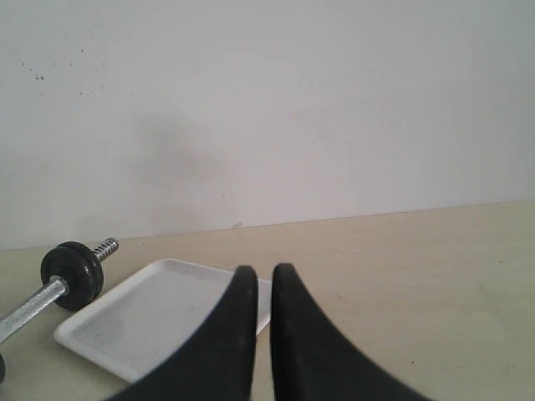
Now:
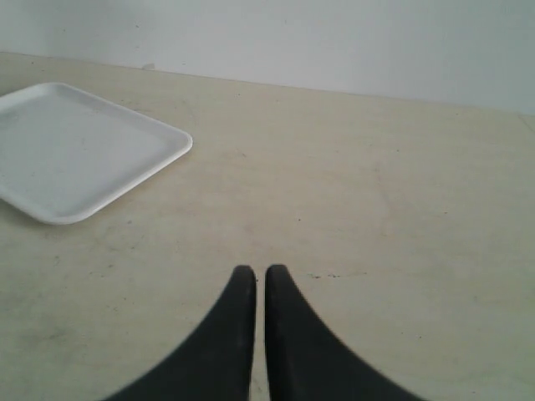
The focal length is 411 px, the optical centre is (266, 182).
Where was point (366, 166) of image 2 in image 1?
[469, 286]
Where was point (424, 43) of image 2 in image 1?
[491, 149]
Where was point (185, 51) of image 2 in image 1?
[266, 205]
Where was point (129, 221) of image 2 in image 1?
hidden
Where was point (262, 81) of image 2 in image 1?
[340, 216]
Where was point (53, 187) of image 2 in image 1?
hidden
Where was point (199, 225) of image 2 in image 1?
hidden
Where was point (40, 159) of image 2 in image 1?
[159, 336]
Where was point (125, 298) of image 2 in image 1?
out of view
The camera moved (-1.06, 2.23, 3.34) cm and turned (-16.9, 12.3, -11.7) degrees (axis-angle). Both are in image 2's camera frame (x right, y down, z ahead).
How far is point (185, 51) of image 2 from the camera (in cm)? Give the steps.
In image 1: (266, 205)
Lens distortion: small
With the camera's turn undone = (266, 205) rotated by (16.9, -12.3, 11.7) degrees = (183, 71)
Shift in y = 71 - 51 = 20 px
Pixels from centre = 71 - 182 = -111 px
Depth = (focal length * move down - pixels from centre * move ahead) / shift = (411 * 2.23 - (-111) * 3.34) / 20 = (916.53 - (-370.74)) / 20 = 1287.27 / 20 = 64.4 cm
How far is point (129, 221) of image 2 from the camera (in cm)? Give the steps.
In image 1: hidden, so can't triangulate
Depth by eye: about 37.4 cm
